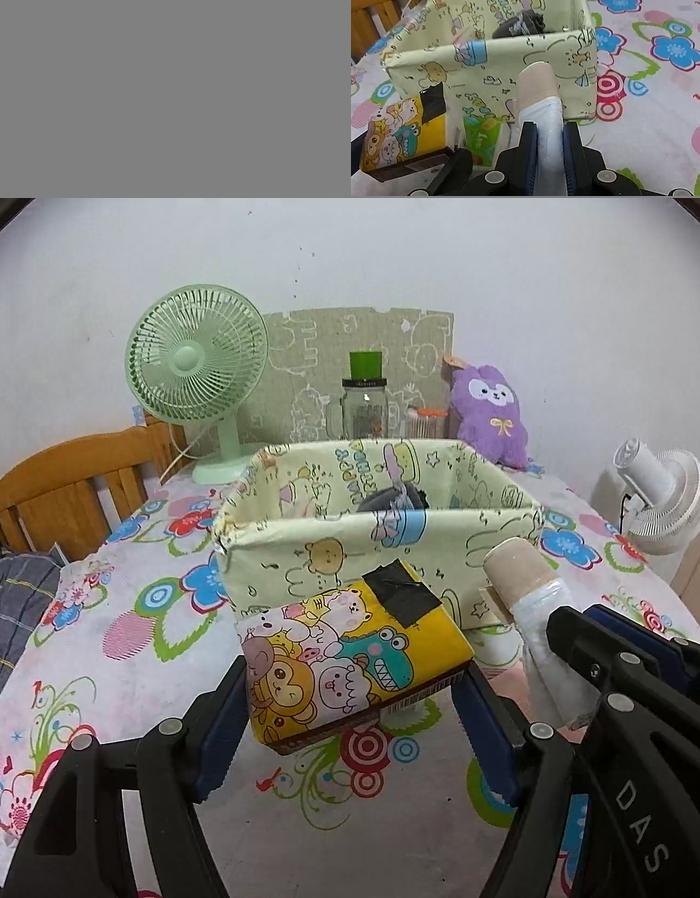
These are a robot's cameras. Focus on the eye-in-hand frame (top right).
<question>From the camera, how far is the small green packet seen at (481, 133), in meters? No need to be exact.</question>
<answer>It's roughly 0.21 meters from the lens.</answer>
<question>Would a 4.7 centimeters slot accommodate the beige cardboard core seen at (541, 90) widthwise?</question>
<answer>Yes</answer>
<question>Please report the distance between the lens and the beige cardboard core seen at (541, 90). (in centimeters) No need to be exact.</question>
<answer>The camera is 14 centimeters from the beige cardboard core seen at (541, 90).</answer>
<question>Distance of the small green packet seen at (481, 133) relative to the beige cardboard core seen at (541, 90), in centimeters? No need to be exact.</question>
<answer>approx 9 centimeters</answer>
